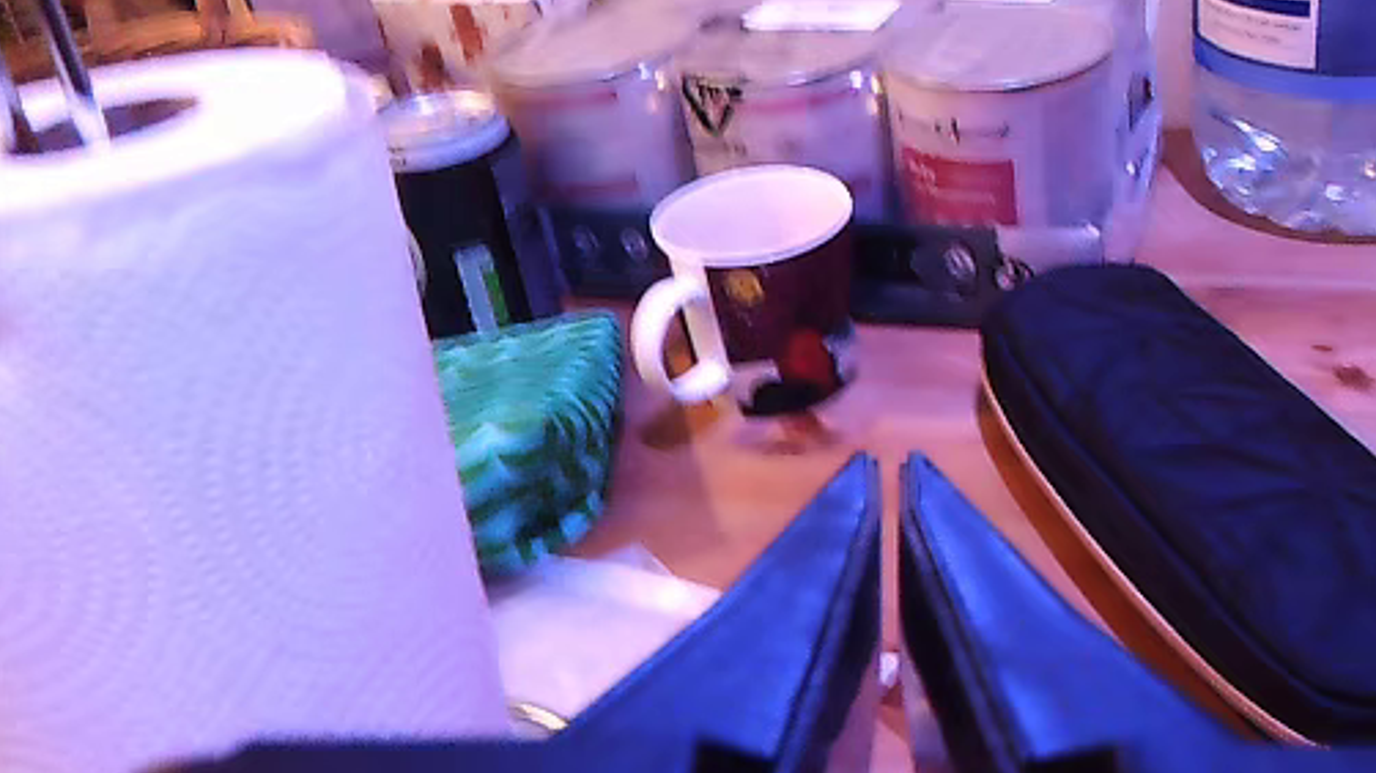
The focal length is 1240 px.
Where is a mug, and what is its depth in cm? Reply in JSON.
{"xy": [755, 239], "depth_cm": 50.0}
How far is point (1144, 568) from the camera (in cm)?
36.6
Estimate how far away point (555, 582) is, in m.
0.433
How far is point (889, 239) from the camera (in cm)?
54.5
